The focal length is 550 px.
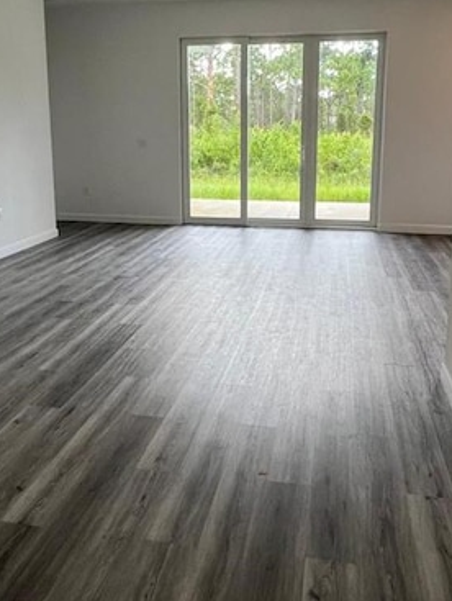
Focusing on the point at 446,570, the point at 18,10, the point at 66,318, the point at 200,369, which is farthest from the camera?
the point at 18,10

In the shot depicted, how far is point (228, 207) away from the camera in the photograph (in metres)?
7.09

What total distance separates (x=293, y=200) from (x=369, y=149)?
111 cm

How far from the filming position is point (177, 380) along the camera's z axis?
299 cm

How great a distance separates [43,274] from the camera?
4.97 meters

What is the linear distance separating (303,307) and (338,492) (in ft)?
6.75

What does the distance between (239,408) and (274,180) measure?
4601 millimetres

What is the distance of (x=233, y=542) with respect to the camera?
1.92 meters

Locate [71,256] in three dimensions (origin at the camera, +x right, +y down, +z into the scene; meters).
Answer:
(-1.58, -0.50, 5.60)

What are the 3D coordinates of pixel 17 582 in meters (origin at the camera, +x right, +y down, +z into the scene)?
(-0.62, 0.82, 1.77)

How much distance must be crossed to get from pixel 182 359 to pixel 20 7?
432cm

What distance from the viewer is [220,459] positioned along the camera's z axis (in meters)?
2.35

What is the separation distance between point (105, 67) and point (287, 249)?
11.2ft

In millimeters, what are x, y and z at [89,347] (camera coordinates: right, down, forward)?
(-831, 254, 3405)

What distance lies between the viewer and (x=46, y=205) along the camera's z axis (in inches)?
247

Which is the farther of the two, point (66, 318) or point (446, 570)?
point (66, 318)

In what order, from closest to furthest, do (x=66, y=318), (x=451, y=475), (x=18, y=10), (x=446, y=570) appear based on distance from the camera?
(x=446, y=570) < (x=451, y=475) < (x=66, y=318) < (x=18, y=10)

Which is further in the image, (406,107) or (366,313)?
(406,107)

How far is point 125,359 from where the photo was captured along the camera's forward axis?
3.24 metres

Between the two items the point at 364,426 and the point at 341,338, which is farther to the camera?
the point at 341,338

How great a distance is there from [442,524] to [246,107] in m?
5.61

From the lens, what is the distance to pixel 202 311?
401 cm

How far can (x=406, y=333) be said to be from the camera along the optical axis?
3.62 meters
